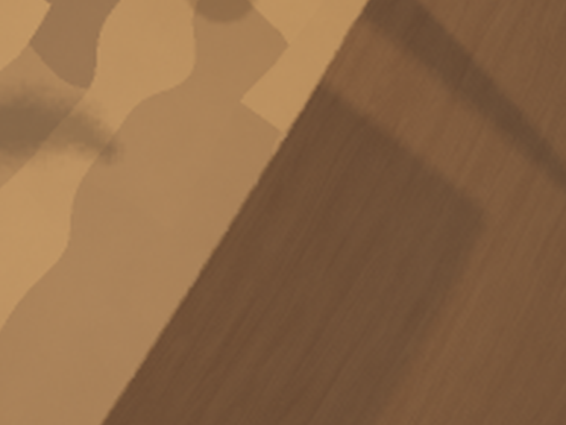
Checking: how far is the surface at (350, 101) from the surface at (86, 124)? About 1.03 m, straight-line.
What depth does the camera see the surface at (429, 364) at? I'd say 1.43 m.
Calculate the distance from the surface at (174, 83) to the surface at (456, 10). The distance is about 1.20 m.
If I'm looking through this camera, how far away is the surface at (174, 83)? 0.39 m, roughly.
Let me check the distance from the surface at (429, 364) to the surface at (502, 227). They're about 0.32 m apart.
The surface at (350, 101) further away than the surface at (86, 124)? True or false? True.
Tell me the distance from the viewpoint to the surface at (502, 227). 1.49 m.
